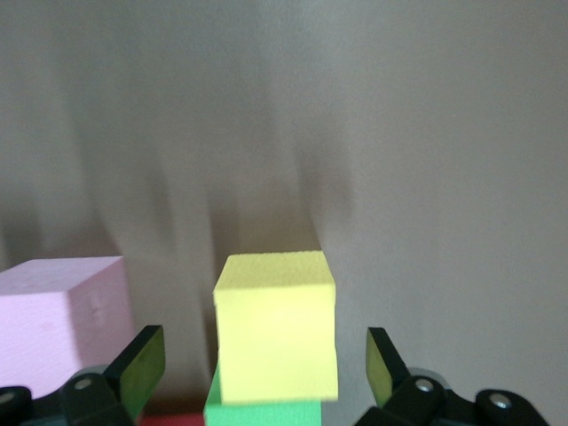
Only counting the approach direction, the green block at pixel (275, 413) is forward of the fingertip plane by 0.011 m.
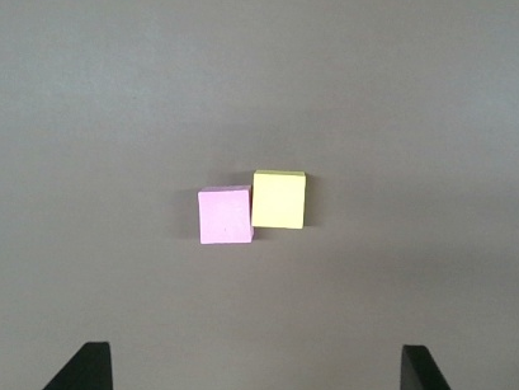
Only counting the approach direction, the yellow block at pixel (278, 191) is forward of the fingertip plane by 0.413 m.
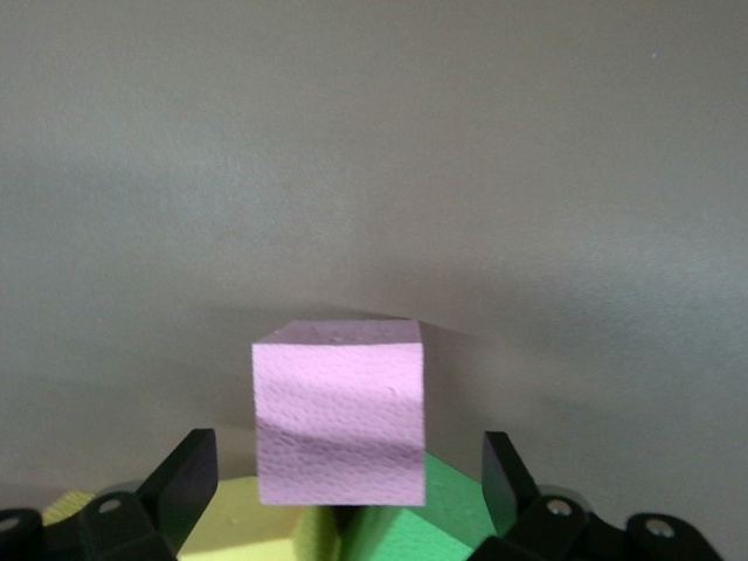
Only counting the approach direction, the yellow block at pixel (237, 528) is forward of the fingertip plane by 0.015 m.
